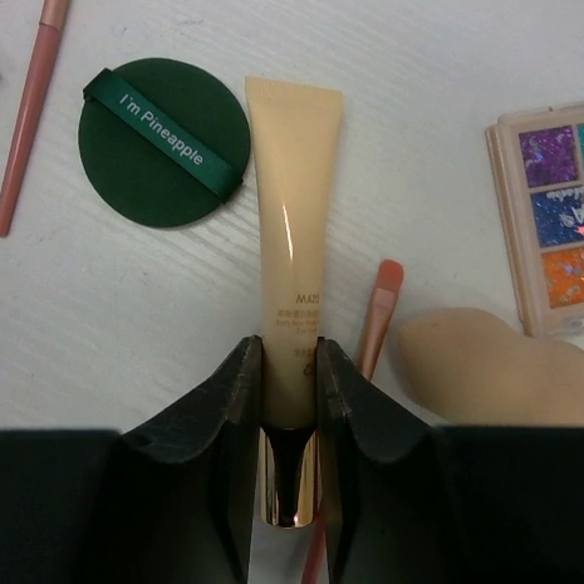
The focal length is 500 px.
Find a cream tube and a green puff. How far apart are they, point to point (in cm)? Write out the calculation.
Cream tube: at (293, 207), depth ≈ 14.5 cm
Green puff: at (165, 143), depth ≈ 14.5 cm
Difference across the image ≈ 4.2 cm
Depth difference = 14.5 − 14.5 = 0.0 cm
Total distance = √(difference across the image² + depth difference²) = √(4.2² + 0.0²) = 4.2 cm
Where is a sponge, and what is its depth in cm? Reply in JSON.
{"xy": [500, 364], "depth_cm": 13.3}
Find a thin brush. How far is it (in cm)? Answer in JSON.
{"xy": [379, 310], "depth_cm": 15.6}
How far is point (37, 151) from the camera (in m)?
0.154
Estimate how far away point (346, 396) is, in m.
0.096
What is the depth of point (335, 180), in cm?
15.7
